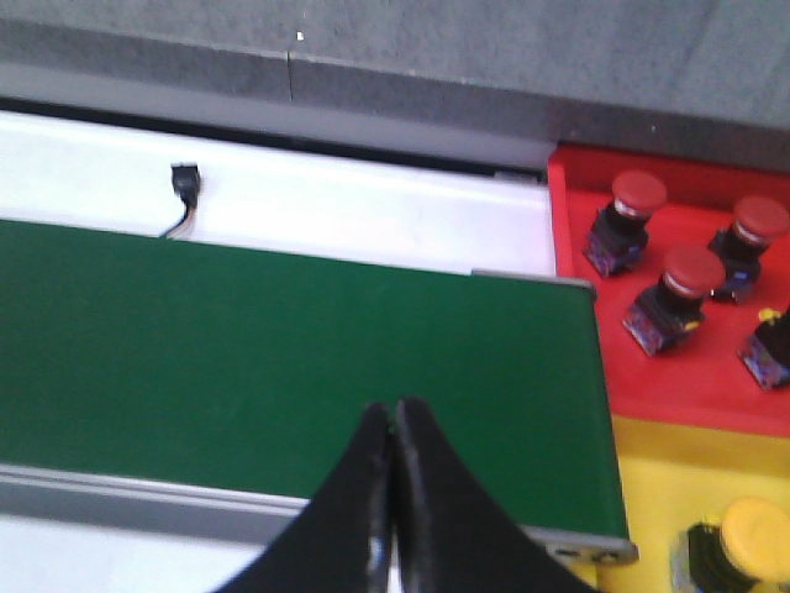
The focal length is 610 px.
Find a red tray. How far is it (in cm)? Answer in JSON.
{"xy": [695, 383], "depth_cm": 41.8}
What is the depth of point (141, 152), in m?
0.531
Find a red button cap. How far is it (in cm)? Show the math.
Position in the image: (695, 268)
Edges: (694, 246), (694, 297)
Size in pixels = 297 - 246 = 51 px
True size: about 3.4 cm
Distance = focal length * true size / size in pixels = 610 * 3.4 / 51 = 40.7 cm
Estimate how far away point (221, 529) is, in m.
0.320
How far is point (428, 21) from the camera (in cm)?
51.3
